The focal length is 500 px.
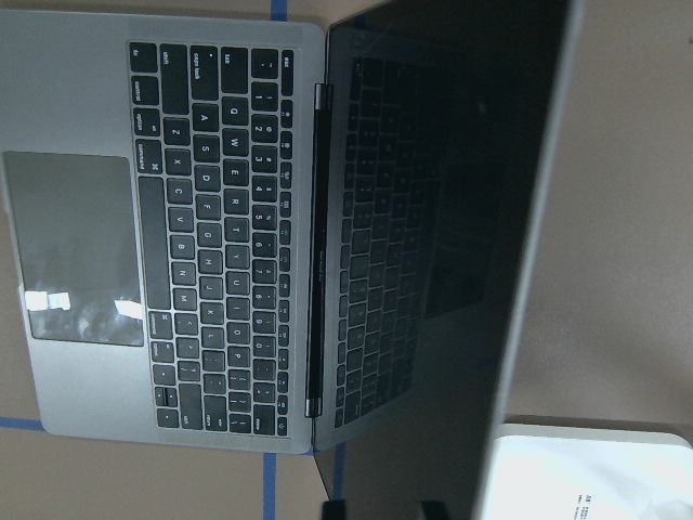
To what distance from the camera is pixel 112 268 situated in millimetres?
329

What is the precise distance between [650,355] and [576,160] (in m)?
0.149

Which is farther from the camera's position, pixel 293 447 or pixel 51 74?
pixel 293 447

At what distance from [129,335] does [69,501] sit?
185mm

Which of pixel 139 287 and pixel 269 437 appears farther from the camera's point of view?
pixel 269 437

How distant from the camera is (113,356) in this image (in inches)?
13.85

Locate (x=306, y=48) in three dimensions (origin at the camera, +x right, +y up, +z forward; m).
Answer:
(-0.023, 0.122, 0.287)

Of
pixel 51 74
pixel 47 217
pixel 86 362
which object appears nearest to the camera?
pixel 51 74

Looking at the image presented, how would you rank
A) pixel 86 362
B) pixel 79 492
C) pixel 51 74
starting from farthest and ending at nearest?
pixel 79 492 → pixel 86 362 → pixel 51 74

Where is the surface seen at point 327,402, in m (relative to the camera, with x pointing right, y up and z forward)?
(-0.013, -0.098, 0.352)

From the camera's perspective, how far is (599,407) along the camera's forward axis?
36.2 centimetres

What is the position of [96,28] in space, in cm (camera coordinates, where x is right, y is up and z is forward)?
(-14.5, 13.5, 29.0)

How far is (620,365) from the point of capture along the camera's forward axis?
13.80 inches

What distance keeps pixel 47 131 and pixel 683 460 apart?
0.490 m

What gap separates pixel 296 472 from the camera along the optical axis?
1.290 ft

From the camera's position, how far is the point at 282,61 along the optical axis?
0.945 feet

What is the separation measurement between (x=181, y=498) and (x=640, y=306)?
0.379m

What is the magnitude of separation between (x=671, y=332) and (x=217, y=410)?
319 mm

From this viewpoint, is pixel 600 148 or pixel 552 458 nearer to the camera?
pixel 600 148

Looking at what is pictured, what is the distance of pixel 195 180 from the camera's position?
30.7cm

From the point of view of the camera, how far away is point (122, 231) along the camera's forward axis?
32.1 cm

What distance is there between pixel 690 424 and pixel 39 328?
468 mm

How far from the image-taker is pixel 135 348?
348 mm
